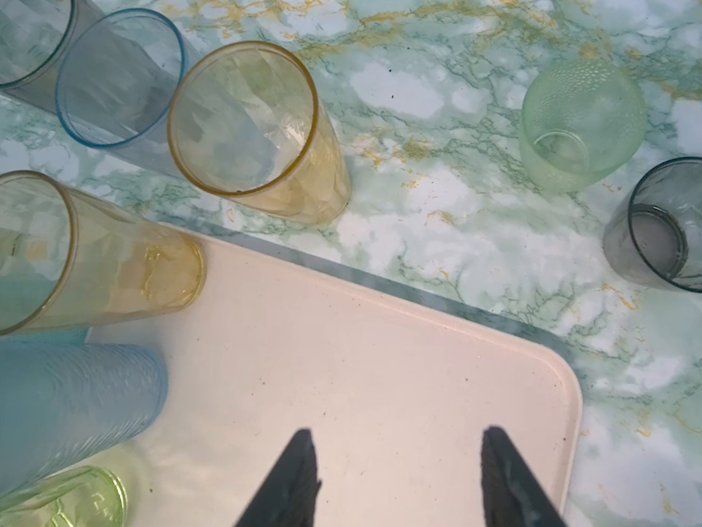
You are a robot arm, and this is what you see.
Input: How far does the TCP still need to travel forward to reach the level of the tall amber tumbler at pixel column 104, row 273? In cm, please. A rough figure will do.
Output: Around 14 centimetres to go.
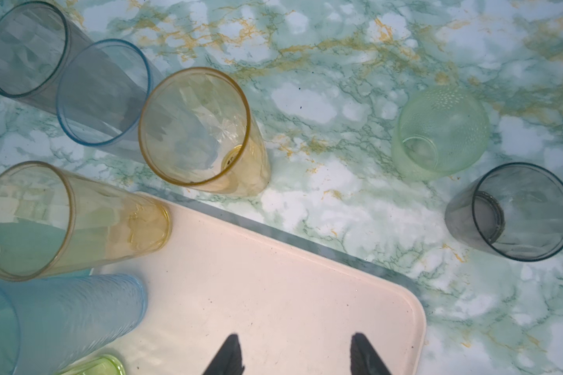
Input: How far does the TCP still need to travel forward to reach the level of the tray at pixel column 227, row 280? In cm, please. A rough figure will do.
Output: Around 17 centimetres to go.
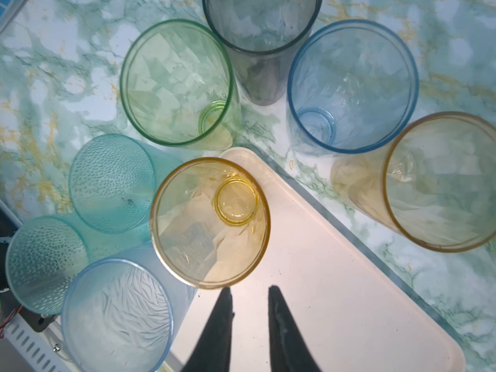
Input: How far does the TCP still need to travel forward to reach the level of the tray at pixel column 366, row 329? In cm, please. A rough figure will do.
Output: Around 10 centimetres to go.
